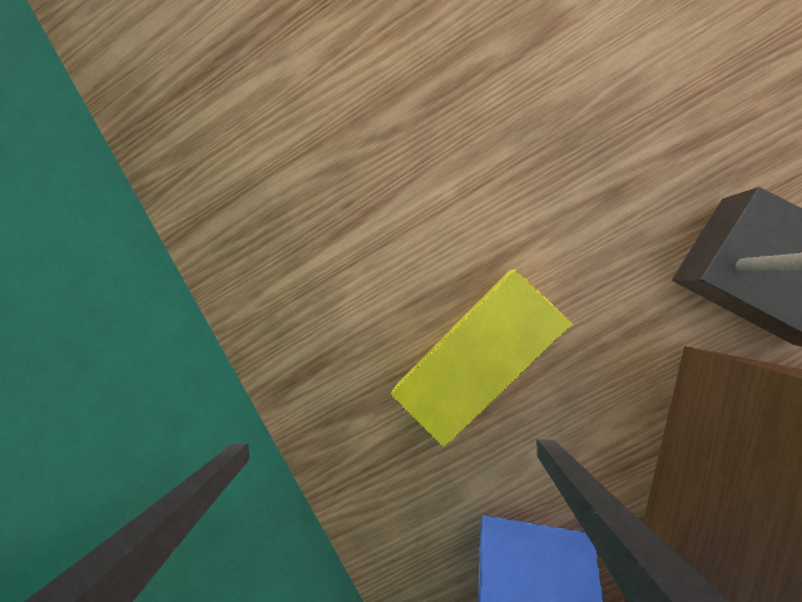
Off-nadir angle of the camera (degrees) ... 8 degrees
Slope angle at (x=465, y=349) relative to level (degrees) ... 0 degrees
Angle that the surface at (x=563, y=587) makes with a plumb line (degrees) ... 41 degrees
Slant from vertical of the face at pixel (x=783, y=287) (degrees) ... 90 degrees
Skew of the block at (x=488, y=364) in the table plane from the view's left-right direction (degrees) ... 46 degrees
